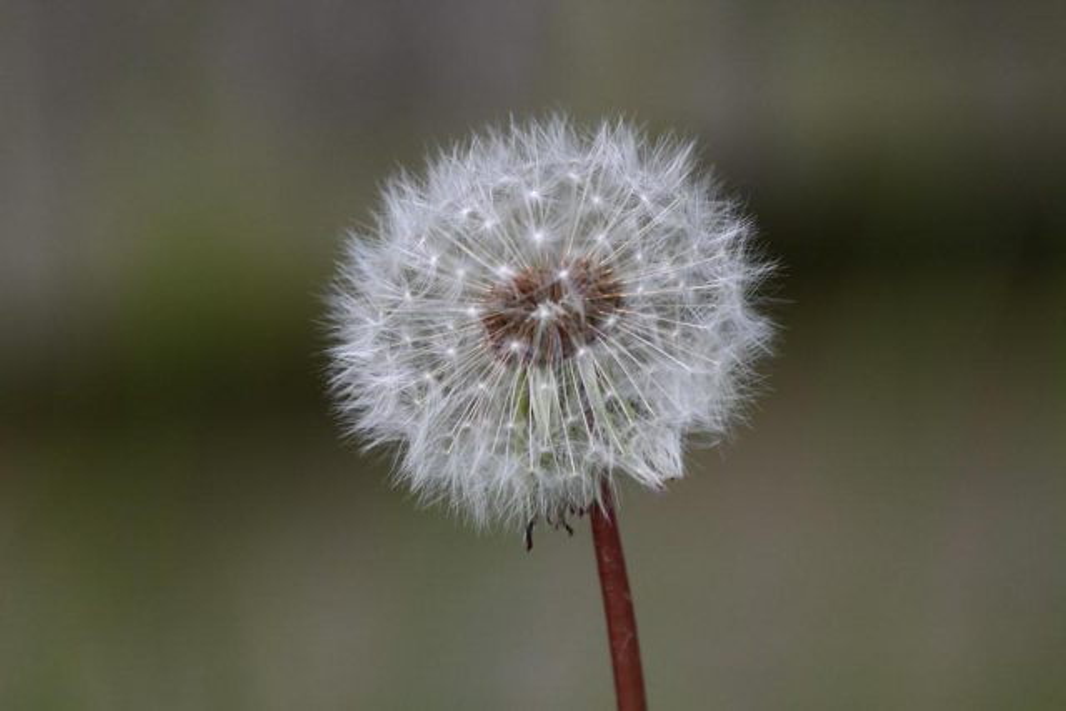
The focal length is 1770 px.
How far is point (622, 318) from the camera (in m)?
0.164
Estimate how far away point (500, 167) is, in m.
0.174
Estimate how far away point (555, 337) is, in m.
0.158
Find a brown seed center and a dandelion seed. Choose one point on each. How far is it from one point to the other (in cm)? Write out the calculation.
Brown seed center: pixel (550, 312), depth ~ 15.8 cm
Dandelion seed: pixel (545, 320), depth ~ 15.8 cm
Gap across the image ~ 0.1 cm
Depth gap = 15.8 - 15.8 = 0.0 cm
Straight-line distance = sqrt(gap across the image**2 + depth gap**2) = sqrt(0.1**2 + 0.0**2) = 0.1 cm
